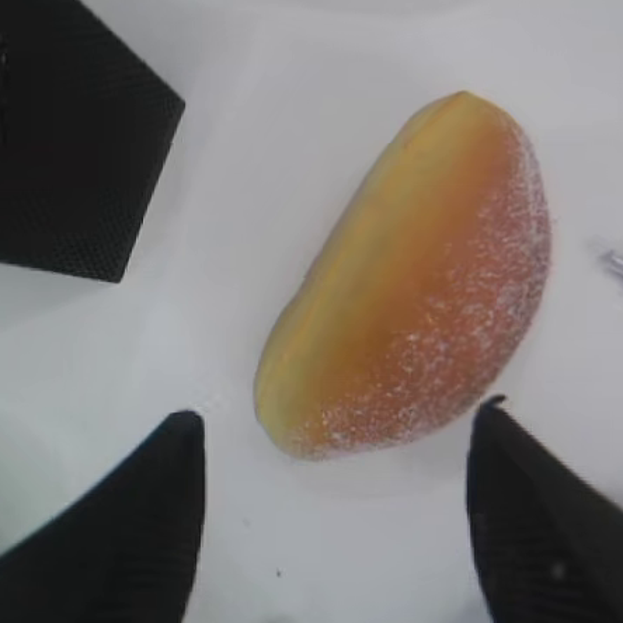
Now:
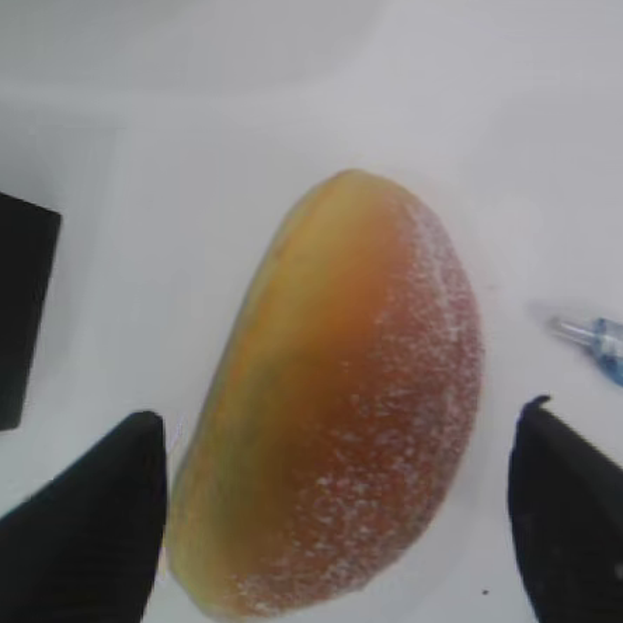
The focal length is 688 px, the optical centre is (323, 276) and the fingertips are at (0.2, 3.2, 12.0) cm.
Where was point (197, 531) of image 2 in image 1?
[289, 368]
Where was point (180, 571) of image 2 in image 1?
[266, 406]
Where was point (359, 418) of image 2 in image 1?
[450, 291]
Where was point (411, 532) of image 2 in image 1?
[473, 391]
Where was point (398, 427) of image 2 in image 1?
[483, 302]
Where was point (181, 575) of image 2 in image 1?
[265, 412]
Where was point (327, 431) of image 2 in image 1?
[421, 298]
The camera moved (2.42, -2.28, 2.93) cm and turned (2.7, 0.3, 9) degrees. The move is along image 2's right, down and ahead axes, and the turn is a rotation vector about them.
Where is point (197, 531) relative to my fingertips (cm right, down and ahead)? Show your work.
In image 1: (289, 368)
Lens distortion: small
With the camera's turn undone = (289, 368) rotated by (-2.7, -0.3, -9) degrees = (303, 406)
Parallax in y = 406 - 531 = -125 px
Pixels from centre = 406 - 276 = 130 px
Depth = (focal length * move down - pixels from centre * move ahead) / parallax = (688 * (-2.28) - 130 * 2.93) / (-125) = (-1568.64 - 380.9) / (-125) = -1949.54 / (-125) = 15.6 cm
Right of the camera = (x - centre x) * depth / focal length = (197 - 323) * 15.6 / 688 = -2.9 cm
Down from the camera = (y - centre y) * depth / focal length = (531 - 276) * 15.6 / 688 = 5.8 cm
Offset = (right, down, depth) - fingertips = (-2.9, 5.8, 15.6) - (0.2, 3.2, 12.0) = (-3.1, 2.6, 3.6) cm
Between the fingers? no
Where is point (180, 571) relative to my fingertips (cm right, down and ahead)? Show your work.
In image 1: (266, 406)
Lens distortion: small
With the camera's turn undone = (266, 406) rotated by (-2.7, -0.3, -9) degrees = (286, 448)
Parallax in y = 448 - 571 = -123 px
Pixels from centre = 448 - 276 = 172 px
Depth = (focal length * move down - pixels from centre * move ahead) / parallax = (688 * (-2.28) - 172 * 2.93) / (-123) = (-1568.64 - 503.96) / (-123) = -2072.6 / (-123) = 16.9 cm
Right of the camera = (x - centre x) * depth / focal length = (180 - 323) * 16.9 / 688 = -3.5 cm
Down from the camera = (y - centre y) * depth / focal length = (571 - 276) * 16.9 / 688 = 7.2 cm
Offset = (right, down, depth) - fingertips = (-3.5, 7.2, 16.9) - (0.2, 3.2, 12.0) = (-3.7, 4.0, 4.9) cm
Between the fingers? no
